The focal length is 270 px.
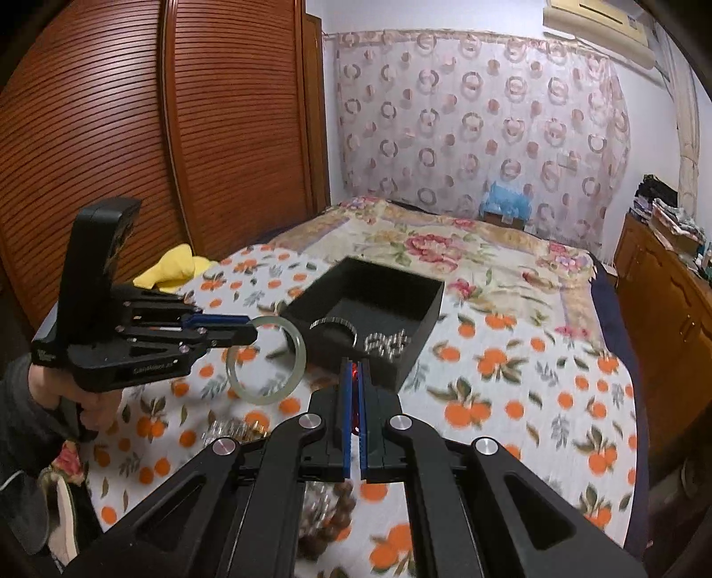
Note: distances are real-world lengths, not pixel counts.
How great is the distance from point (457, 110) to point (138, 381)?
2.149 m

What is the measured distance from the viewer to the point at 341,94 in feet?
5.944

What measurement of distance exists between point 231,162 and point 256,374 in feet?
3.155

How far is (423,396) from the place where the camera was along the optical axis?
0.241 metres

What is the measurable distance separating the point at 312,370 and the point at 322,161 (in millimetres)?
2242

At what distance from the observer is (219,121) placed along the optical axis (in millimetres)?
774

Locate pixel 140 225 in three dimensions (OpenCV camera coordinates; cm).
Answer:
(-71.9, -25.1, 68.6)

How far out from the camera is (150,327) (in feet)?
0.588

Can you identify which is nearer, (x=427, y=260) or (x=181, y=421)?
(x=181, y=421)

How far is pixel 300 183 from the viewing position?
4.266ft

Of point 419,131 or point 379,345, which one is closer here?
point 379,345

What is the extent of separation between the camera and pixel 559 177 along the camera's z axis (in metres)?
1.372

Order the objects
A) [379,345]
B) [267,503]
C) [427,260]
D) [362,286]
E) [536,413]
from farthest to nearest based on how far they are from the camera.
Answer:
[427,260] > [362,286] > [379,345] > [536,413] > [267,503]

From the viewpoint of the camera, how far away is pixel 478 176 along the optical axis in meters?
1.723

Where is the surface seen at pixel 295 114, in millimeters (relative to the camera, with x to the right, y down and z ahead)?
(-288, -898, 1088)

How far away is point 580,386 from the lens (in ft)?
0.712

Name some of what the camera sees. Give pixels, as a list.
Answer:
- wooden slatted door [134,134]
- box [423,307]

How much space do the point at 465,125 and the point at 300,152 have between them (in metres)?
1.222
